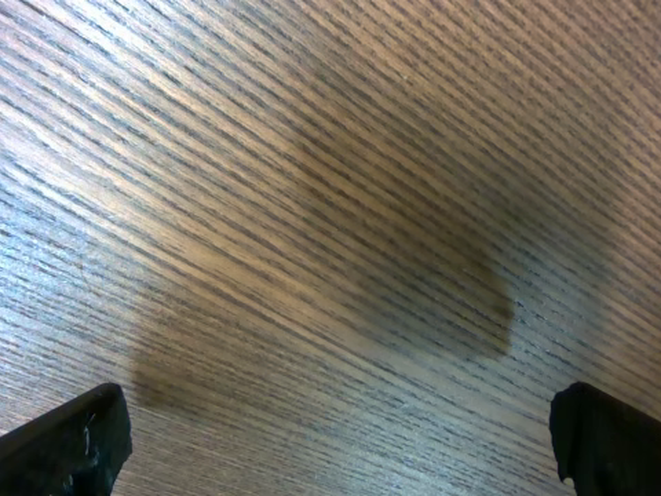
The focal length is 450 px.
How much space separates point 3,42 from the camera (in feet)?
0.260

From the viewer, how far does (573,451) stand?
0.291 ft

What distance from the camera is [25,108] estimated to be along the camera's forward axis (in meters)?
0.083

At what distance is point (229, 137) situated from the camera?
0.086 m

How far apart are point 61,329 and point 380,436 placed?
7.8 cm

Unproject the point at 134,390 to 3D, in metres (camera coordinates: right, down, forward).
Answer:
(-0.045, 0.033, 0.104)

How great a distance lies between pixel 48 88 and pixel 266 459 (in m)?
0.094

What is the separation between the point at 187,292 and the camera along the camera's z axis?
0.318 ft

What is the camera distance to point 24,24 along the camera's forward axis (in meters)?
0.078

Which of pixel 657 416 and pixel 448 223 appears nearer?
pixel 448 223

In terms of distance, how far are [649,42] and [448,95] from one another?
4.1 centimetres

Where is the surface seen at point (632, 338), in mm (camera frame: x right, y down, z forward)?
(75, 22, 107)

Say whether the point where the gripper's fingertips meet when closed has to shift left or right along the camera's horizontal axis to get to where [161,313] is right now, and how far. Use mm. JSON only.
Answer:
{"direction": "left", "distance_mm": 40}

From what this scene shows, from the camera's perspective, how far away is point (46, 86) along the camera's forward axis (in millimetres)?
82

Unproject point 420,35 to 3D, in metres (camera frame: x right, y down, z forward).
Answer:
(0.017, -0.039, 0.082)

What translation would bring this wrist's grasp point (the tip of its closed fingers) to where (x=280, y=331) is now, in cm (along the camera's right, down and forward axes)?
(-1.4, -1.5, 0.6)

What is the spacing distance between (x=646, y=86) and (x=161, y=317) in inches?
4.40

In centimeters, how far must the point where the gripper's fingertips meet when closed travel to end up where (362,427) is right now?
2.0

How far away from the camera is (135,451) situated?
110 mm

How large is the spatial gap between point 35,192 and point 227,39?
0.047 m

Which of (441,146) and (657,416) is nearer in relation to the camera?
(441,146)

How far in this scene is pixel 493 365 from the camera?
10.7 centimetres

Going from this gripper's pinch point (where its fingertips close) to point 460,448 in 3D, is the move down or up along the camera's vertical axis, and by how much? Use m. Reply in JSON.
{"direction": "down", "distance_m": 0.019}
